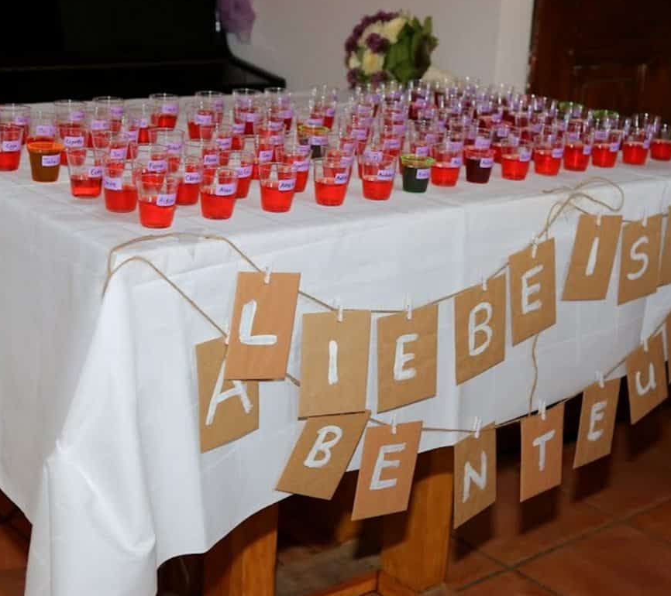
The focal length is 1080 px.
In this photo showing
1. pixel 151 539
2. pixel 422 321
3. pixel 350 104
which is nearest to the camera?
pixel 151 539

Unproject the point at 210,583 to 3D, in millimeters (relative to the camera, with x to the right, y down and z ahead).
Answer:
(-218, 498, 1887)

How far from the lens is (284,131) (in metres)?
2.13

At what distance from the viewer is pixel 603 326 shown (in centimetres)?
211

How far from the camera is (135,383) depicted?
1421mm

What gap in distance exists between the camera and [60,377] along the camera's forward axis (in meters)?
1.48

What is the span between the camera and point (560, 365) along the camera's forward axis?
80.9 inches

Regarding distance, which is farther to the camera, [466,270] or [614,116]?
[614,116]

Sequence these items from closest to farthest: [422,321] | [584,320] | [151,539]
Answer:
[151,539] → [422,321] → [584,320]

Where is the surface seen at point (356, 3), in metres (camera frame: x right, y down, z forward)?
(0.08, -1.05, 3.81)

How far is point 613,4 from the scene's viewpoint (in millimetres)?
3610

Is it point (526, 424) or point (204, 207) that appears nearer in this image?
point (204, 207)

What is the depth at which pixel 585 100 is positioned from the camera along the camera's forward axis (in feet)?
12.1

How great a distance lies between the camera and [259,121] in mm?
2165

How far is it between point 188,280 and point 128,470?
0.87ft

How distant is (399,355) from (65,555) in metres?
0.60

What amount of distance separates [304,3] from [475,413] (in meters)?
2.54

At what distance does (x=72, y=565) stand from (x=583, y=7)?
274 centimetres

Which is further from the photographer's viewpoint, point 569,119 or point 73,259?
point 569,119

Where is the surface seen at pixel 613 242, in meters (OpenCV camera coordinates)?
(0.52, -0.10, 2.02)

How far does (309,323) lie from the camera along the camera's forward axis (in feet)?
5.18

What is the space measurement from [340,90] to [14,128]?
72.6 inches

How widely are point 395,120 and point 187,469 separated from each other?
0.97 meters
